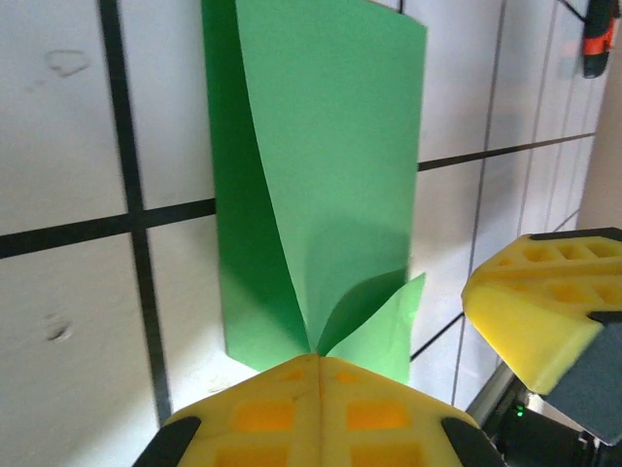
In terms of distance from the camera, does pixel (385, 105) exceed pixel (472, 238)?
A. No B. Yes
A. No
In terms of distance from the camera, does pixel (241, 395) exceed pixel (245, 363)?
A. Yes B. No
B. No
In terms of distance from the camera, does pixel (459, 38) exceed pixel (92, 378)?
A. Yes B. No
A. Yes
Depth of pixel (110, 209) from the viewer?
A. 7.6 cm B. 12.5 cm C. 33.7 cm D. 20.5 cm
A. 7.6 cm
